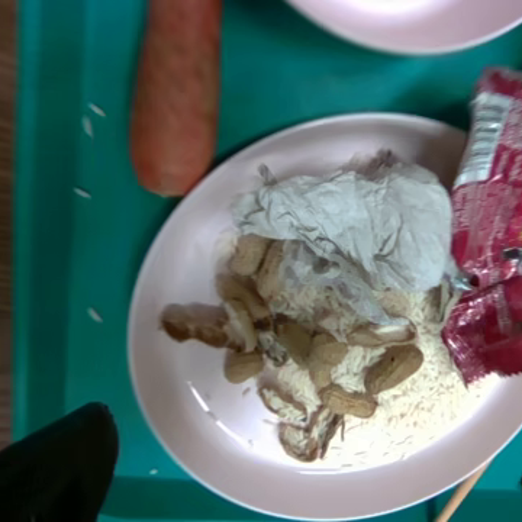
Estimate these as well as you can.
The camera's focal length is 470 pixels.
Query: If this photo were cropped to just its left half, would most of the carrot survive the crop?
Result: yes
Query: Seen from the wrist camera, if the arm fetches the carrot and brings it back to the gripper's starting point, is the trip back a move to the left?
Result: no
